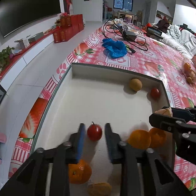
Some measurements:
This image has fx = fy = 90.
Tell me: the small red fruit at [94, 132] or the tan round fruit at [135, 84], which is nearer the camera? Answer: the small red fruit
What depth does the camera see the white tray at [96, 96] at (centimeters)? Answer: around 17.9 centimeters
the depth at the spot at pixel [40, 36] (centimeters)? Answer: around 125.3 centimeters
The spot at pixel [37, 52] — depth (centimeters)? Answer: around 126.6 centimeters
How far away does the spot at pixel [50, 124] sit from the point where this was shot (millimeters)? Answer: around 136 millimeters
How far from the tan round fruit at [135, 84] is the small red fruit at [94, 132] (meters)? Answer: around 0.124 meters
